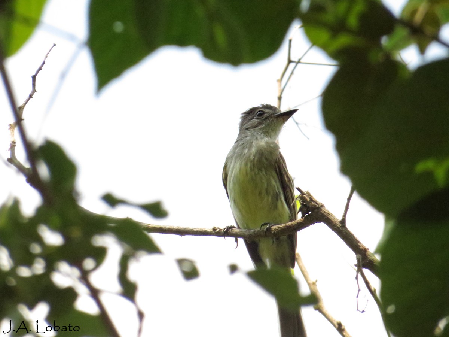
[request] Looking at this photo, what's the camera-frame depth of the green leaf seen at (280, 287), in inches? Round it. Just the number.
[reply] 16
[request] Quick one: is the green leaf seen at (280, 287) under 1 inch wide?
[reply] Yep
